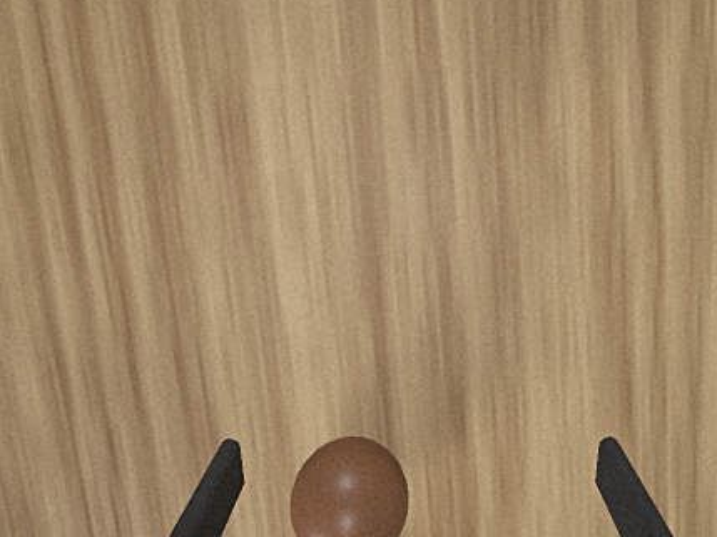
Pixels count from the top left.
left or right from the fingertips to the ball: Left
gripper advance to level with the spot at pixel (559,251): 5 centimeters
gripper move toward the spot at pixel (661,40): Right: 8 centimeters, up: 12 centimeters, forward: 6 centimeters
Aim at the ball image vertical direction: Down
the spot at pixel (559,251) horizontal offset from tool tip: Right: 5 centimeters
